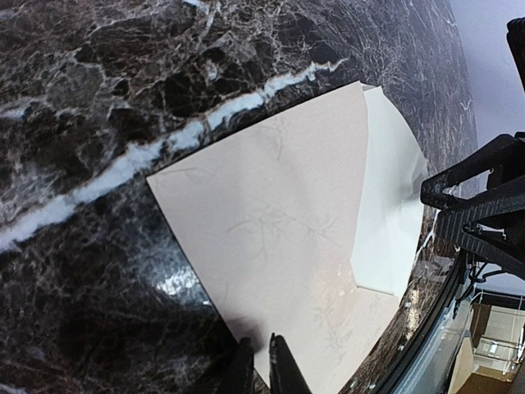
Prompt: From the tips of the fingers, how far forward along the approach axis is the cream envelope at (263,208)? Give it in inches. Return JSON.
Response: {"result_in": 0.9}

